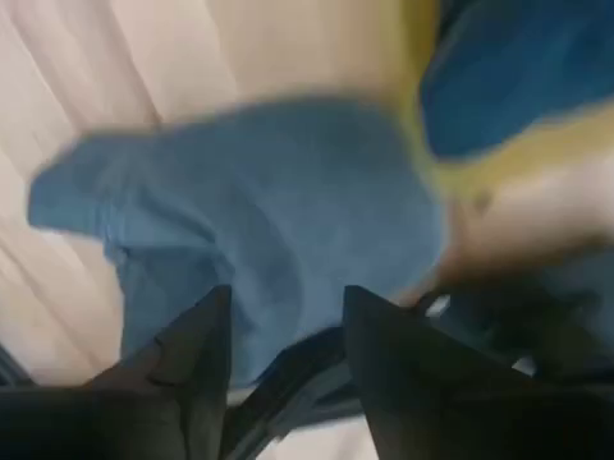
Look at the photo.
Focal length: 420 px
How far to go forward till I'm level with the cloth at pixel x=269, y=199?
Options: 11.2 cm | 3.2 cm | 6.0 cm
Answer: 11.2 cm
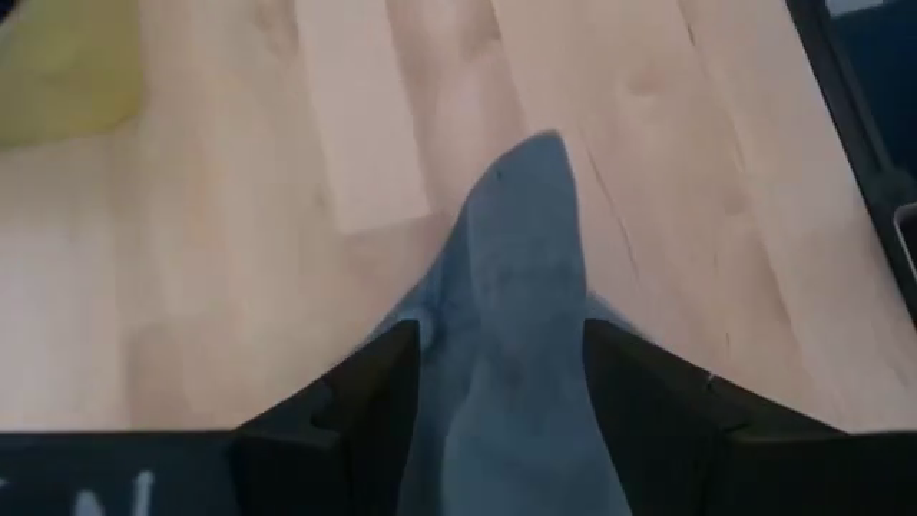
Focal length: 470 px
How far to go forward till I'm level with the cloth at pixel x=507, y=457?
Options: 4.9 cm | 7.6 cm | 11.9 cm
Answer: 4.9 cm
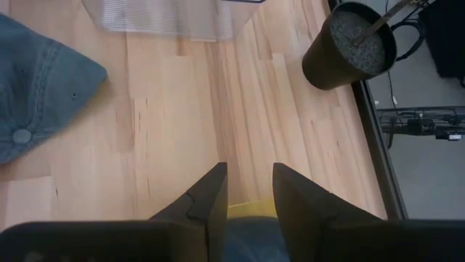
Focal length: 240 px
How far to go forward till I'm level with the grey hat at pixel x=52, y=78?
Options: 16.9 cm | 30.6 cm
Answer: 16.9 cm
